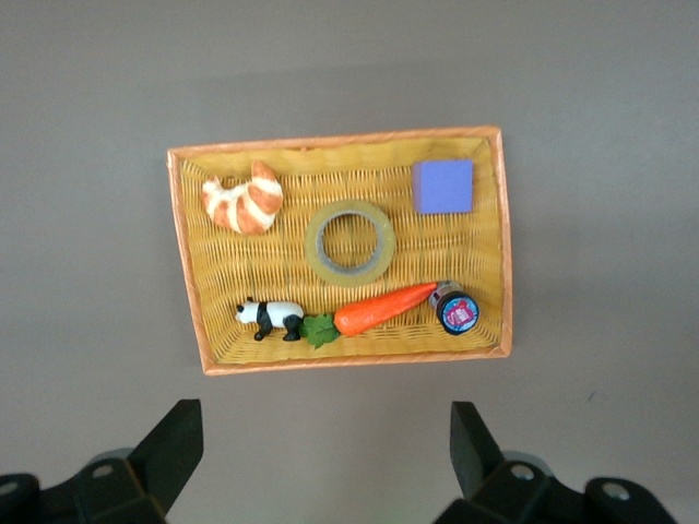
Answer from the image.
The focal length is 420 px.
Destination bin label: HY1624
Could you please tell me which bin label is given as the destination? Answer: HY1624
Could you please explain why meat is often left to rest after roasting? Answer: Resting helps the meat hold on to its juices when it is carved.
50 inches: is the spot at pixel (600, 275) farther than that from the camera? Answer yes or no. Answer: no
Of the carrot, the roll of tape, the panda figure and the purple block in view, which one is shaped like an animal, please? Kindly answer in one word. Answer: Panda
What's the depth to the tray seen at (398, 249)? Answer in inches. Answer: 22.5 inches
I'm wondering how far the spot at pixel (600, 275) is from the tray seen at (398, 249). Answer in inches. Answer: 11.1 inches
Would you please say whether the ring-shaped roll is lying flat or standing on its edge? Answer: Lying flat
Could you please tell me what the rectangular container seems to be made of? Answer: Woven wicker
